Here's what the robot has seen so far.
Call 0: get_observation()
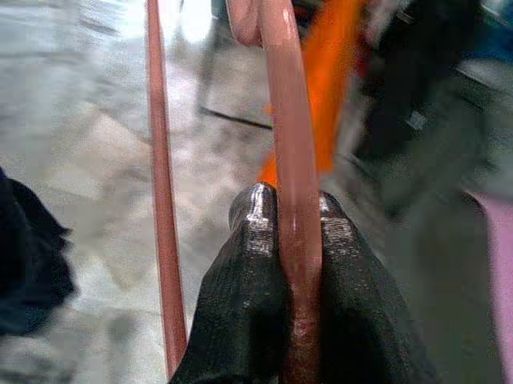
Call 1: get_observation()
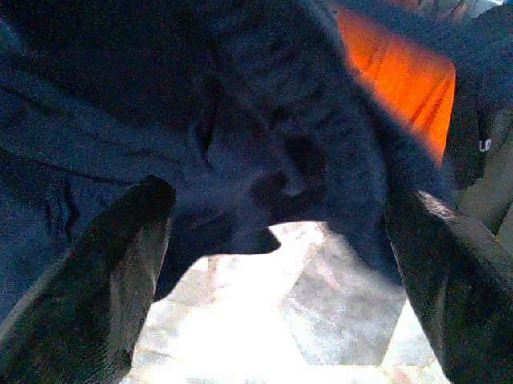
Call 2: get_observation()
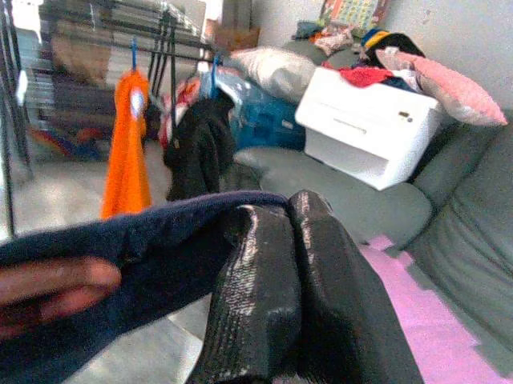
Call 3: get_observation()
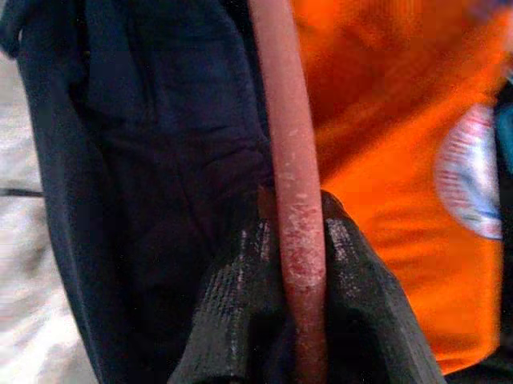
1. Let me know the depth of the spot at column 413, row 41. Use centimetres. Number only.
9.8
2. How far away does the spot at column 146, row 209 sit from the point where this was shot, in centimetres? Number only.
9.4
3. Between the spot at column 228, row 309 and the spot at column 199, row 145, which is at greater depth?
spot at column 199, row 145
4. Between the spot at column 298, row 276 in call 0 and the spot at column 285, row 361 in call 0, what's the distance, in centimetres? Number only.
1.6
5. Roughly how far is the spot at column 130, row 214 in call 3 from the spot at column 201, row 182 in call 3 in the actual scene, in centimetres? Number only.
2.2
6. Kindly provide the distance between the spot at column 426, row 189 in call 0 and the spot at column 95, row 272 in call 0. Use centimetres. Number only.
82.6
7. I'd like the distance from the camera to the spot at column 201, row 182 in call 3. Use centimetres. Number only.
9.8
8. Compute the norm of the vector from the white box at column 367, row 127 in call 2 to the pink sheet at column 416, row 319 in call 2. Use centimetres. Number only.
49.5
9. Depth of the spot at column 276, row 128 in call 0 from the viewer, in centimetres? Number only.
7.0
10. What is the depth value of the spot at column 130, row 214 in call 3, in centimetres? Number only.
9.2
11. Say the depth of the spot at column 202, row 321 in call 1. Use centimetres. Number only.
84.2
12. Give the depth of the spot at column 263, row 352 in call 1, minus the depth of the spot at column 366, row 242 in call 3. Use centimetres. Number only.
72.4
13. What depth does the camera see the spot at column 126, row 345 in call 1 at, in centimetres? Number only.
6.8
